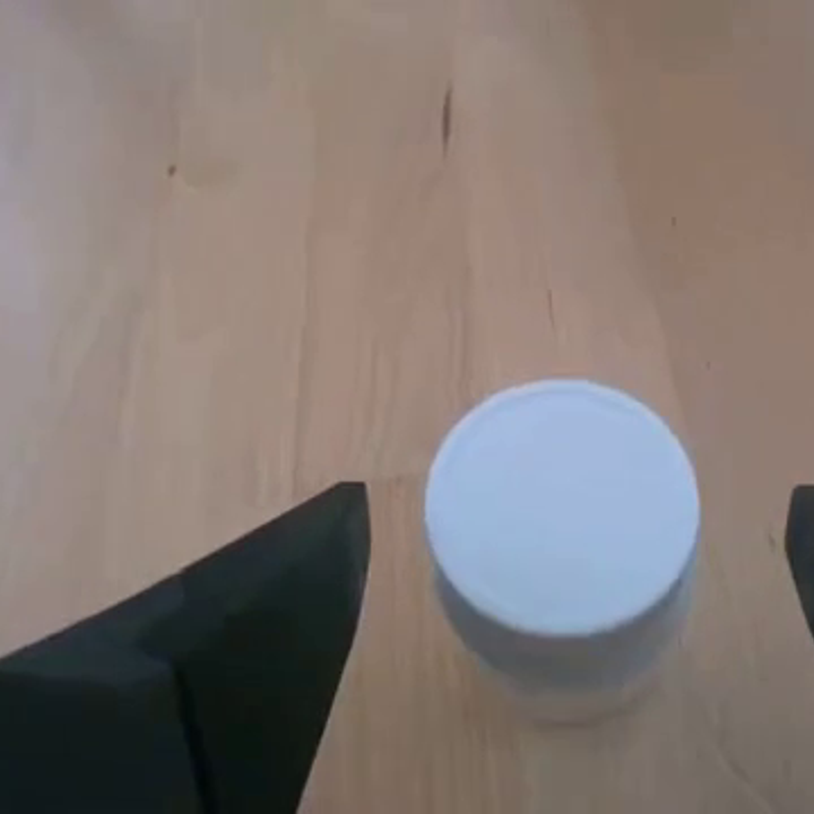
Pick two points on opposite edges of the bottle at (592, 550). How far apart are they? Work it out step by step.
True size ≈ 3.3 cm
Opposite edges: (430, 550), (695, 550)
Size in pixels = 695 − 430 = 265 px
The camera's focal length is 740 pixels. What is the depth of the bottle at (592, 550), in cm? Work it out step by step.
Depth = focal length × true size ÷ size in pixels = 740 × 3.3 ÷ 265 = 9.2 cm
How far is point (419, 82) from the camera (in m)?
0.24
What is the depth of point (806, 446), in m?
0.17
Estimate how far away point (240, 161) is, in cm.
22.9
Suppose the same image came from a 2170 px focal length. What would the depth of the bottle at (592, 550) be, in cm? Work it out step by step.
Depth = focal length × true size ÷ size in pixels = 2170 × 3.3 ÷ 265 = 27.0 cm
